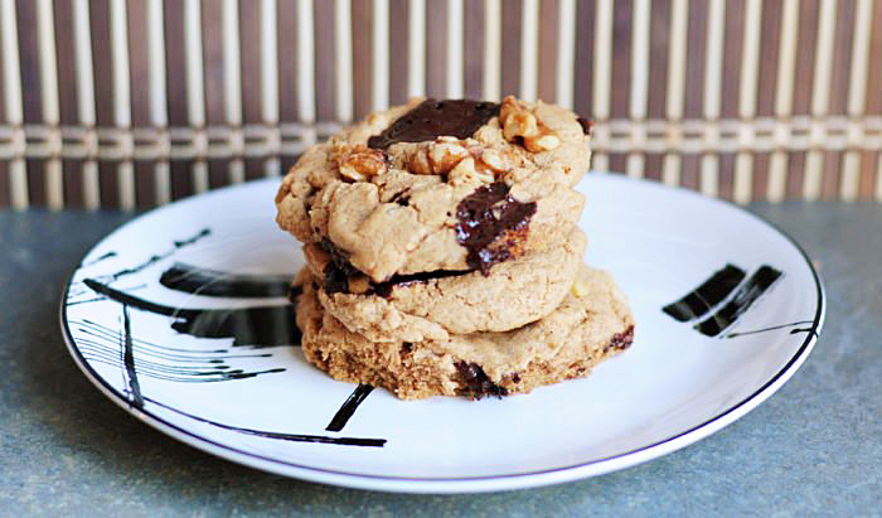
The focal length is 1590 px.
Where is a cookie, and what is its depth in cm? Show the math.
Location: (476, 352)
Opposite edges: (308, 359), (633, 334)
Size in the image = √((633 - 308)² + (359 - 334)²) = 326 px
Physical size ≈ 8.3 cm
Depth = focal length × physical size / size in the image = 1590 × 8.3 / 326 = 40.5 cm
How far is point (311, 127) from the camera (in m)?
0.542
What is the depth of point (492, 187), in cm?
38.7
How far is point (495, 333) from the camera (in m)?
0.404
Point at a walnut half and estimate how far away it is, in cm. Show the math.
Location: (526, 126)
Opposite edges: (500, 106), (552, 149)
Size in the image = √((552 - 500)² + (149 - 106)²) = 67 px
Physical size ≈ 1.7 cm
Depth = focal length × physical size / size in the image = 1590 × 1.7 / 67 = 40.3 cm
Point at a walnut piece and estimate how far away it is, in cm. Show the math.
Location: (459, 160)
Opposite edges: (405, 155), (518, 163)
Size in the image = √((518 - 405)² + (163 - 155)²) = 113 px
Physical size ≈ 2.8 cm
Depth = focal length × physical size / size in the image = 1590 × 2.8 / 113 = 39.4 cm
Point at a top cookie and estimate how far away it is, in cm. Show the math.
Location: (440, 185)
Opposite edges: (279, 213), (586, 163)
Size in the image = √((586 - 279)² + (213 - 163)²) = 311 px
Physical size ≈ 7.7 cm
Depth = focal length × physical size / size in the image = 1590 × 7.7 / 311 = 39.4 cm
